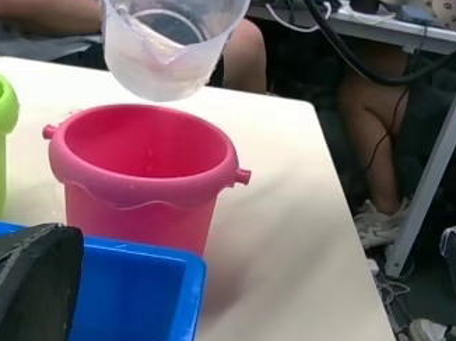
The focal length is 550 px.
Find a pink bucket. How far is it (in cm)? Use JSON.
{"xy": [136, 193], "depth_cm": 31.2}
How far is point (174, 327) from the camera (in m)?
0.236
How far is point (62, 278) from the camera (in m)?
0.086
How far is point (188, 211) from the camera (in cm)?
32.6
